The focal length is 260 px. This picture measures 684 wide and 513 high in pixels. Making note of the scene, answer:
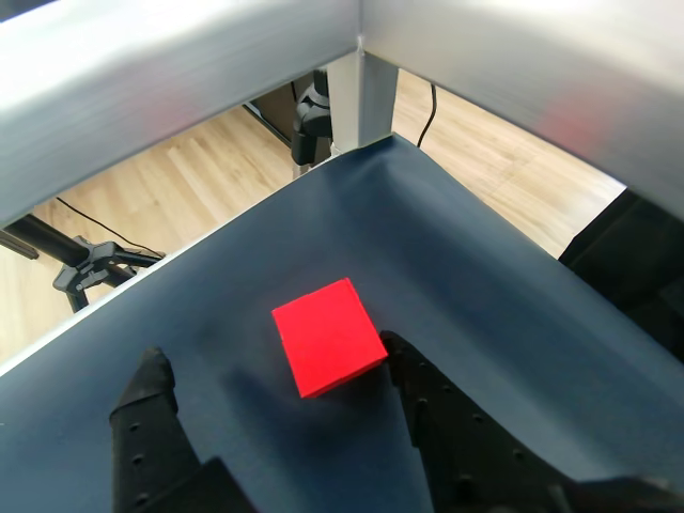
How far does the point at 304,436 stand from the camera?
0.406ft

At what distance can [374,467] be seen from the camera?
117 mm

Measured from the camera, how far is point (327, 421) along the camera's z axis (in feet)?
0.41

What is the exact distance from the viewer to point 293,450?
0.398 ft

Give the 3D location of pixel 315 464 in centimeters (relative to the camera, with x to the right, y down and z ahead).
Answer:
(-0.8, 9.4, 11.9)

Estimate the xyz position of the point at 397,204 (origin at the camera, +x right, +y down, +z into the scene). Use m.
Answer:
(0.044, -0.036, 0.185)

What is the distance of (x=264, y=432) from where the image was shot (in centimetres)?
12.5

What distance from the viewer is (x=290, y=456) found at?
12.0cm

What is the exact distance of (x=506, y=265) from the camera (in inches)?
6.29

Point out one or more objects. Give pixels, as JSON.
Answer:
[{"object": "red cube", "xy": [327, 336]}]

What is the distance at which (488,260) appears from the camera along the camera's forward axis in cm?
16.2
